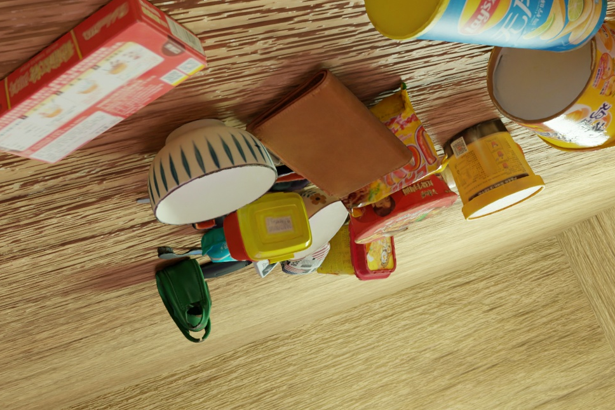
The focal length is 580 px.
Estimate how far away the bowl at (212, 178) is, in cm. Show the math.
Edge pixels: (148, 172), (276, 171)
Real size ≈ 11.7 cm
Size in the image = √((276 − 148)² + (172 − 171)²) = 128 px
Distance = focal length × real size / size in the image = 580 × 11.7 / 128 = 53.0 cm
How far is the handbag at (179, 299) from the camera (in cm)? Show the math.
Edge pixels: (171, 263), (203, 340)
Real size ≈ 13.6 cm
Size in the image = √((203 − 171)² + (340 − 263)²) = 83 px
Distance = focal length × real size / size in the image = 580 × 13.6 / 83 = 95.0 cm
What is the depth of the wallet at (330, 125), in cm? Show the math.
Edge pixels: (291, 91), (378, 179)
Real size ≈ 11.9 cm
Size in the image = √((378 − 291)² + (179 − 91)²) = 124 px
Distance = focal length × real size / size in the image = 580 × 11.9 / 124 = 55.7 cm
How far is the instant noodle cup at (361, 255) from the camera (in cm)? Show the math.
Edge pixels: (317, 269), (395, 269)
Real size ≈ 14.4 cm
Size in the image = 395 − 317 = 78 px
Distance = focal length × real size / size in the image = 580 × 14.4 / 78 = 107.1 cm
